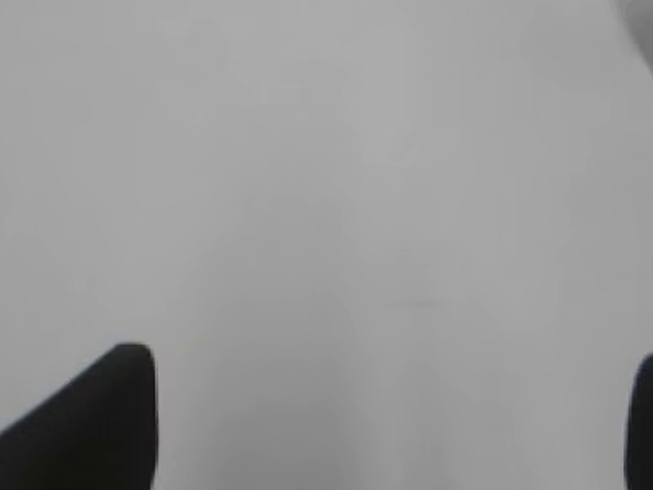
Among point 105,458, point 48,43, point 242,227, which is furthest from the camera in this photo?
point 48,43

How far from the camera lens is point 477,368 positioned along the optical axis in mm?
384

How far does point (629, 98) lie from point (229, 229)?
0.255 meters

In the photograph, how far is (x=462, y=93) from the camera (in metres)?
0.501

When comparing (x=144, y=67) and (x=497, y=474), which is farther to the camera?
(x=144, y=67)

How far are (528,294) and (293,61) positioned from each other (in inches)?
9.41

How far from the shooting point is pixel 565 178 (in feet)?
1.467

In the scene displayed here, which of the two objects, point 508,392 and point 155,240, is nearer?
point 508,392

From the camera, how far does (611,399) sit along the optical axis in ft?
0.341

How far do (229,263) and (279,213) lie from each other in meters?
0.042

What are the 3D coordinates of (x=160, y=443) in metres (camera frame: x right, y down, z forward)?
(-0.020, 0.023, 0.101)

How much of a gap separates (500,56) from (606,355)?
226 millimetres

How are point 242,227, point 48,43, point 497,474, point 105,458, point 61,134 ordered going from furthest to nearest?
point 48,43
point 61,134
point 242,227
point 497,474
point 105,458

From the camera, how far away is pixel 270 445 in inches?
14.80

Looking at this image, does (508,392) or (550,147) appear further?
(550,147)

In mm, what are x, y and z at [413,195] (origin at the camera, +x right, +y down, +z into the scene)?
(50, -28, 454)

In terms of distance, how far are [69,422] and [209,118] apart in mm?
434

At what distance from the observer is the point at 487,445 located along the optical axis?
14.21 inches

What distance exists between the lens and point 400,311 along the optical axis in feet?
1.342

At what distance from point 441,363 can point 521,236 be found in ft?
0.288

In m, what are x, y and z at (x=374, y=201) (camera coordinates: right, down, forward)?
(0.027, -0.025, 0.455)

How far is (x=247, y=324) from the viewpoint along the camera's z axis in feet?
1.368

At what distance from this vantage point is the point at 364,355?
0.397m
